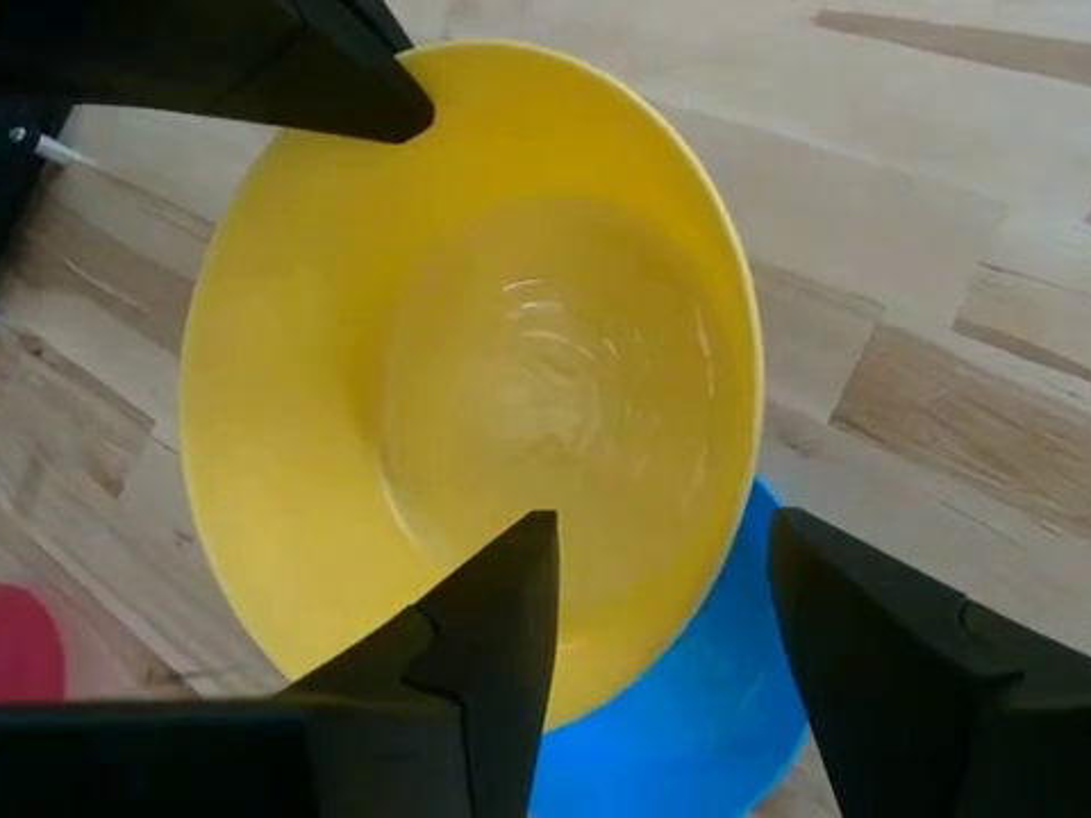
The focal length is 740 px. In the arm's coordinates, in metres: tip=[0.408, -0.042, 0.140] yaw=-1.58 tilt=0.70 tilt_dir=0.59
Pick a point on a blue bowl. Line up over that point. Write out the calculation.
Blue bowl: at (685, 750)
Where the gripper would land: (698, 539)
Gap right in the image ≈ -0.048 m
Gap up in the image ≈ -0.064 m
Image right, in the arm's axes = (cos(yaw), sin(yaw)) = (cos(-1.58), sin(-1.58)) = (-0.009, -1.000)
Image up, in the arm's axes = (-sin(yaw), cos(yaw)) = (1.000, -0.009)
Move = gap right · image right + gap up · image up = -0.048 · (-0.009, -1.000) + (-0.064) · (1.000, -0.009) = (-0.064, 0.049) m
Goal = tip + move = (0.408, -0.042) + (-0.064, 0.049) = (0.344, 0.007) m
Distance to move = √((-0.064)² + 0.049²) = 0.081 m
Lined up to begin with (within 0.02 m)? 0.081 ≥ 0.02, so no
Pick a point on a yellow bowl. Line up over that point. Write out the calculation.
Yellow bowl: at (351, 205)
Where the gripper would land: (698, 539)
Gap right in the image ≈ -0.069 m
Gap up in the image ≈ 0.067 m
Image right, in the arm's axes = (cos(yaw), sin(yaw)) = (cos(-1.58), sin(-1.58)) = (-0.009, -1.000)
Image up, in the arm's axes = (-sin(yaw), cos(yaw)) = (1.000, -0.009)
Move = gap right · image right + gap up · image up = -0.069 · (-0.009, -1.000) + 0.067 · (1.000, -0.009) = (0.068, 0.068) m
Goal = tip + move = (0.408, -0.042) + (0.068, 0.068) = (0.476, 0.026) m
Distance to move = √(0.068² + 0.068²) = 0.096 m
Lined up to begin with (within 0.02 m)? 0.096 ≥ 0.02, so no
